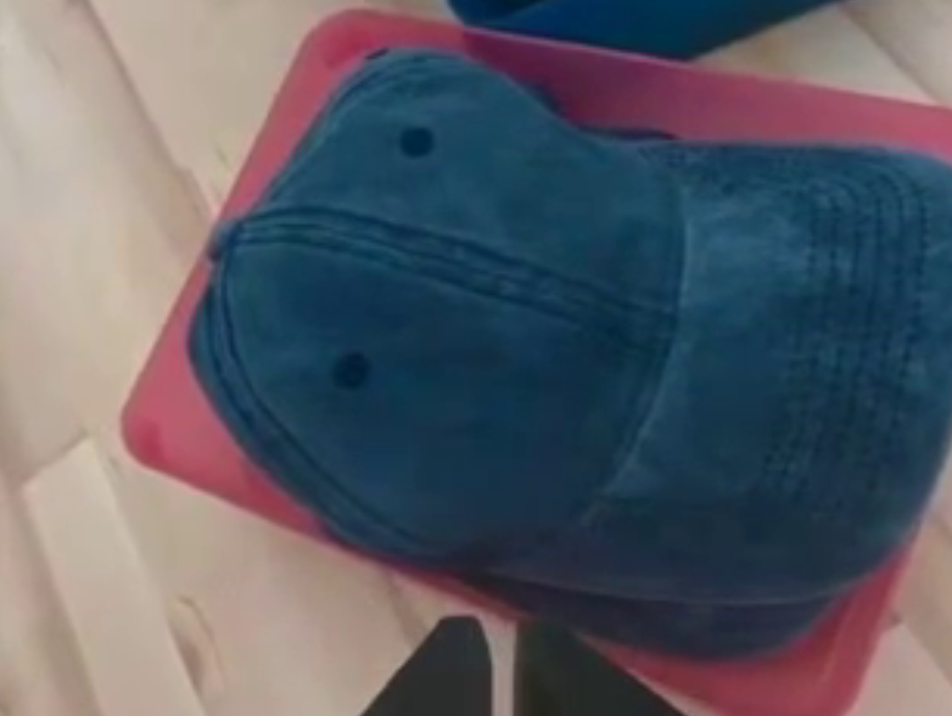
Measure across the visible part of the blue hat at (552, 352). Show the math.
Actual size ≈ 20.2 cm
Edges: (212, 279), (951, 438)
Size in the image = √((951 − 212)² + (438 − 279)²) = 756 px
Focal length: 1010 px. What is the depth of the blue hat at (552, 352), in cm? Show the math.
Depth = focal length × actual size / size in the image = 1010 × 20.2 / 756 = 27.0 cm
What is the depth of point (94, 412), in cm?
44.7
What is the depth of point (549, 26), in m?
0.340
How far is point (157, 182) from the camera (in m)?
0.470
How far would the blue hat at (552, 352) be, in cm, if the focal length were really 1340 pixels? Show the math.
Depth = focal length × actual size / size in the image = 1340 × 20.2 / 756 = 35.8 cm
